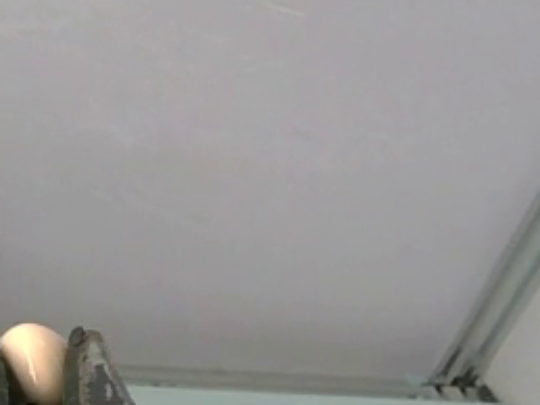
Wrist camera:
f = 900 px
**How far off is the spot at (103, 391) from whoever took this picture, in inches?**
4.4 inches.

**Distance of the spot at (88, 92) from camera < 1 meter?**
Yes.

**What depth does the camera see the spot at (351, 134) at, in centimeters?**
83.2 centimeters.

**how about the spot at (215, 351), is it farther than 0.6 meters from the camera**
Yes.

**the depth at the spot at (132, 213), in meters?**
0.795 meters.

